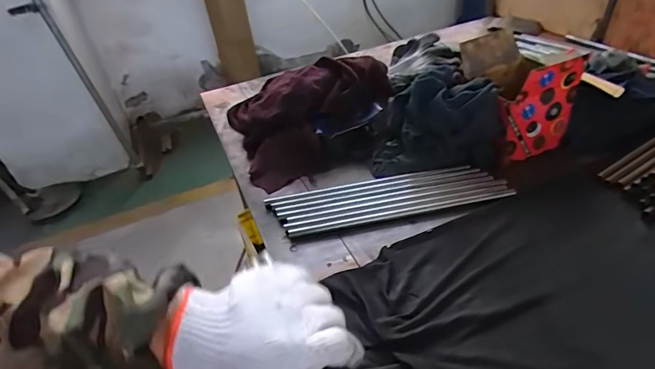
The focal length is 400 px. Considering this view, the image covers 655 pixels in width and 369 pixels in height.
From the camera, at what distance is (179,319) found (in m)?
0.30

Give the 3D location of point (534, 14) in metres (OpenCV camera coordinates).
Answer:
(0.616, -0.505, 1.184)

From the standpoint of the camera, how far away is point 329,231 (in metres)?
0.60

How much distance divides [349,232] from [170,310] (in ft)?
1.09

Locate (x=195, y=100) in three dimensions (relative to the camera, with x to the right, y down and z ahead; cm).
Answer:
(-77.9, -49.5, 234.8)

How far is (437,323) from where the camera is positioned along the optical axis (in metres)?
0.45

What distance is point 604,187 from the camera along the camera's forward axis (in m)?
0.60

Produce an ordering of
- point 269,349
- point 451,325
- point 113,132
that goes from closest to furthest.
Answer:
point 269,349, point 451,325, point 113,132

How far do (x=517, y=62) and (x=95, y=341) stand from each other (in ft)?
2.45

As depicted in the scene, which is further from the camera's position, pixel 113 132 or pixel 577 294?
pixel 113 132

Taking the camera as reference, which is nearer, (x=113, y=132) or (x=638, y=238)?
(x=638, y=238)

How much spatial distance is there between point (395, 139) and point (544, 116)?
0.24m

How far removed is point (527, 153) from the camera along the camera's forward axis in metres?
0.68

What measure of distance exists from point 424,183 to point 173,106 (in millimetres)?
2053

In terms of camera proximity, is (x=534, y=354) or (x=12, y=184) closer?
(x=534, y=354)

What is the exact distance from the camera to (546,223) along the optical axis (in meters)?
0.55

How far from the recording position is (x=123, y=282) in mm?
308

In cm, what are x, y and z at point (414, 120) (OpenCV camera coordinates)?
(15.6, -11.5, 71.6)

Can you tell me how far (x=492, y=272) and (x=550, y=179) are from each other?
9.11 inches

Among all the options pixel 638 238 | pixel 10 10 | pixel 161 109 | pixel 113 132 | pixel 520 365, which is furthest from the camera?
pixel 161 109

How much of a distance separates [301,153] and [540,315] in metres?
0.46

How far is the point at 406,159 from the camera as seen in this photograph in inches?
27.18

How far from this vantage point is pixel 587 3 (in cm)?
102.3
